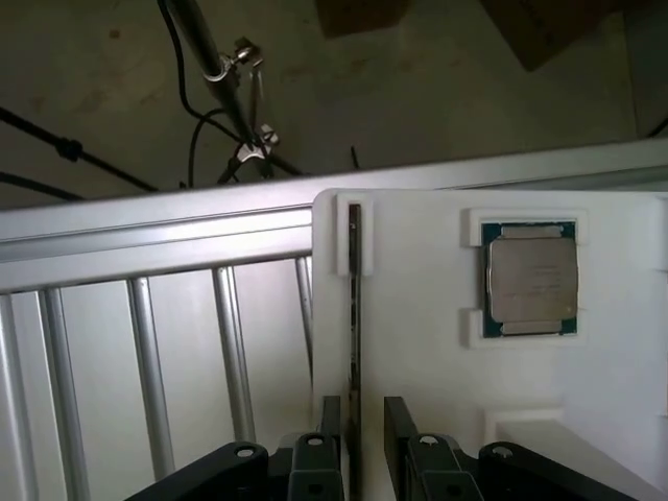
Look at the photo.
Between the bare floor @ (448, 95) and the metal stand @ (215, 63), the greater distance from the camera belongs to the bare floor.
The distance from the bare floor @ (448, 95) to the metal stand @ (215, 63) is 0.872 m.
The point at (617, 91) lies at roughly 1.116 m from the camera.
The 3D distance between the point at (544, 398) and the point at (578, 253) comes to 0.073 m.
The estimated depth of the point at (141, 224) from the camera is 0.192 m.
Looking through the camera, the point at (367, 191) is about 0.192 m away.
